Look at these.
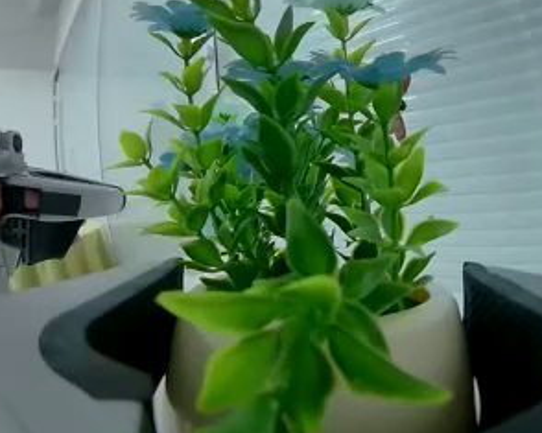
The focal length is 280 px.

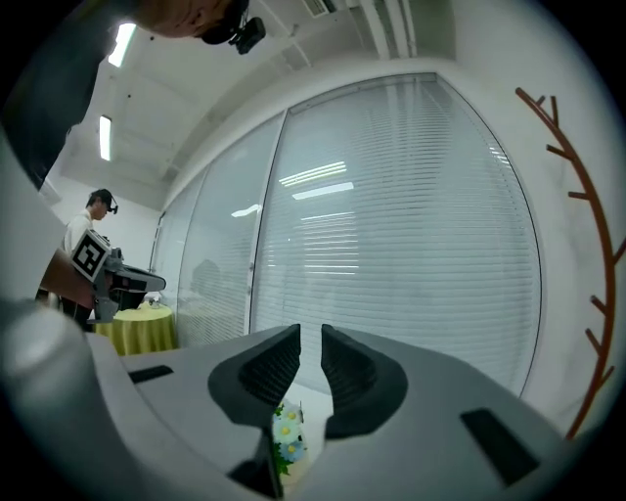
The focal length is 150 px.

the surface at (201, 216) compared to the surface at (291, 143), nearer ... The surface at (291, 143)
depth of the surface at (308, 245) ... 52.7 cm
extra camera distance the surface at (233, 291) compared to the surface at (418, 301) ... 33.5 cm
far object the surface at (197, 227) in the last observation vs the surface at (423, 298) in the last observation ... The surface at (197, 227) in the last observation
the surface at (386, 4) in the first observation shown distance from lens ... 26.9 cm
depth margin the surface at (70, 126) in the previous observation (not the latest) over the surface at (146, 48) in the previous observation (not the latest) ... 112.5 cm
